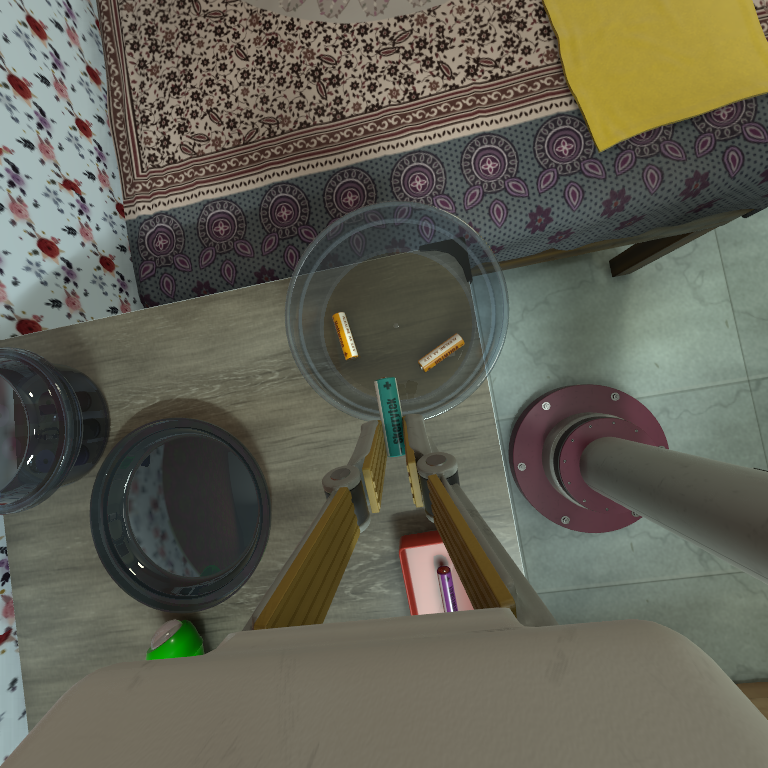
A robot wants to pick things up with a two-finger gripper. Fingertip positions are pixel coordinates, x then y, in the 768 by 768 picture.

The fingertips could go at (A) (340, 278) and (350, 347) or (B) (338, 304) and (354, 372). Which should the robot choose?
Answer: B

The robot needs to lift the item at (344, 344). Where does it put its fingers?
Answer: [[331, 343], [362, 332]]

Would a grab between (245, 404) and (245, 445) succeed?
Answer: No

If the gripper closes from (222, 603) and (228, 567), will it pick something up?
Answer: No

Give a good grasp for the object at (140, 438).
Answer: [[217, 569], [233, 602]]

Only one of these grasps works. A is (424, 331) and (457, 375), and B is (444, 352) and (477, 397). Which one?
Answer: A

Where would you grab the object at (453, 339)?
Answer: [[429, 340], [449, 367]]

